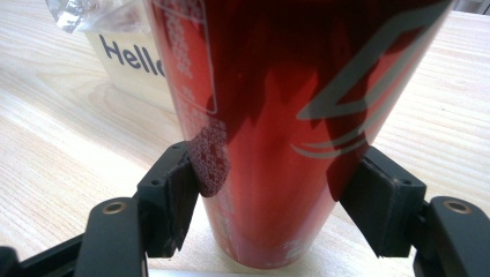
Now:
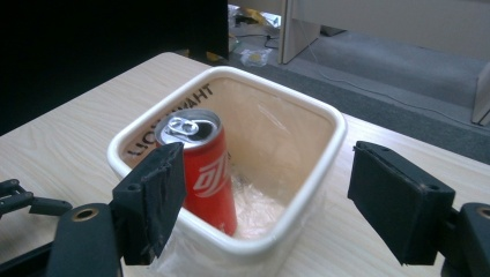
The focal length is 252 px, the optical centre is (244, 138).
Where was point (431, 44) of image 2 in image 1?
out of view
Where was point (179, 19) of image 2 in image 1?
out of view
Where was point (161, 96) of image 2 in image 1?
out of view
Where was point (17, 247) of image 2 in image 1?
out of view
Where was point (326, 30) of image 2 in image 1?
out of view
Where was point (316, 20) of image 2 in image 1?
out of view
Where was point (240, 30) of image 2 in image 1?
out of view
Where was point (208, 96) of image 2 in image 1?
out of view
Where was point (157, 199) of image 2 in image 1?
on the gripper
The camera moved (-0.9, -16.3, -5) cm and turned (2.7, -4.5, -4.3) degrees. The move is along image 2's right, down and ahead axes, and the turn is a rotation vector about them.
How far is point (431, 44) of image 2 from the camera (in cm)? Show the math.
In image 1: out of view, so can't triangulate
Estimated depth ~ 129.1 cm
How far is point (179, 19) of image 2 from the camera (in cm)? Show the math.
In image 1: out of view, so can't triangulate
Estimated depth ~ 150.7 cm
